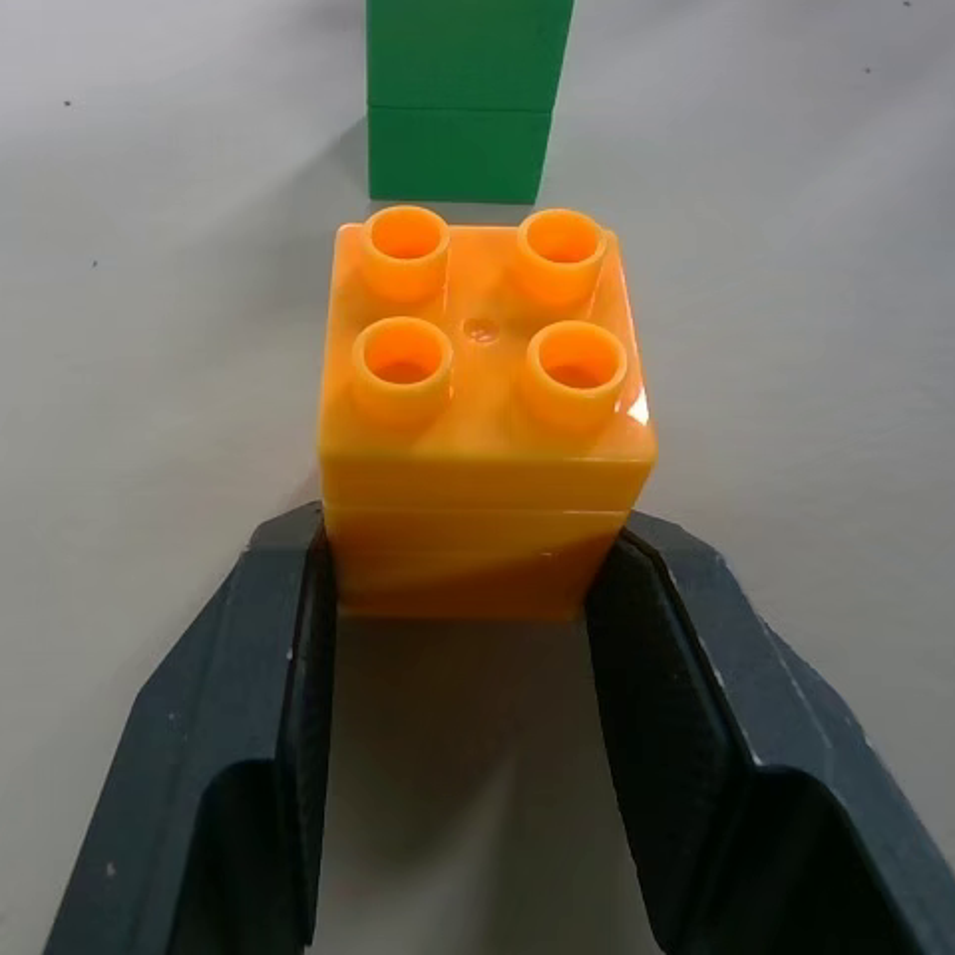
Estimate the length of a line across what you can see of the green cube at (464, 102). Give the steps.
Real span ≈ 3.2 cm
Edge pixels: (367, 102), (554, 102)
Span in pixels = 554 - 367 = 187 px
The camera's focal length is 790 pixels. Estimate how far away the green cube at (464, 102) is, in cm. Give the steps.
Depth = focal length · real span / span in pixels = 790 · 3.2 / 187 = 13.5 cm
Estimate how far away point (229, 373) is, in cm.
12.4
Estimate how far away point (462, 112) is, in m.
0.137
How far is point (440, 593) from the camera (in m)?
0.094
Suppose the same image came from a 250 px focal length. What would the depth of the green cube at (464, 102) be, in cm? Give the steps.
Depth = focal length · real span / span in pixels = 250 · 3.2 / 187 = 4.3 cm
